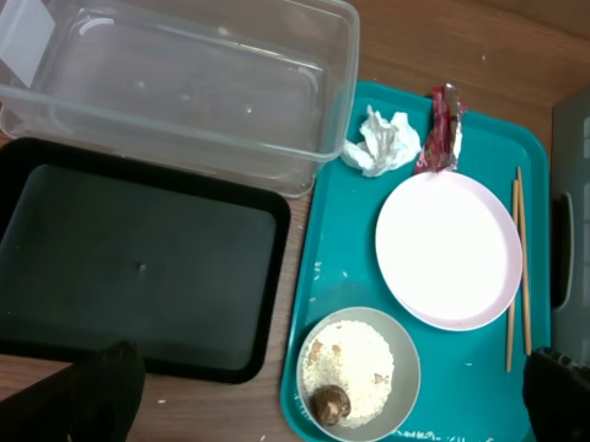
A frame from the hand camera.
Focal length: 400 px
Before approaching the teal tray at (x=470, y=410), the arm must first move 14.6 cm to the right and 30.0 cm down.
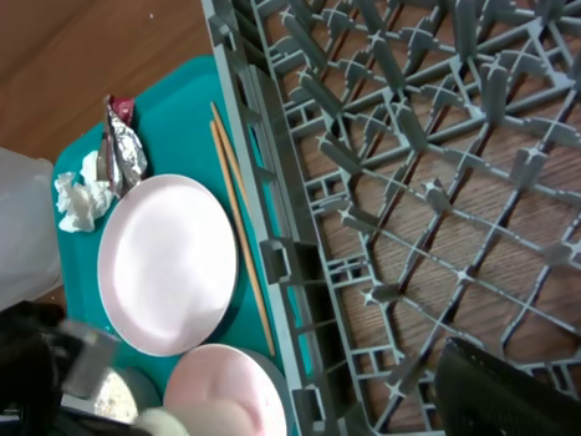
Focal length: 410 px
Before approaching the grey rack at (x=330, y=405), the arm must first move 5.7 cm to the right and 15.6 cm down.
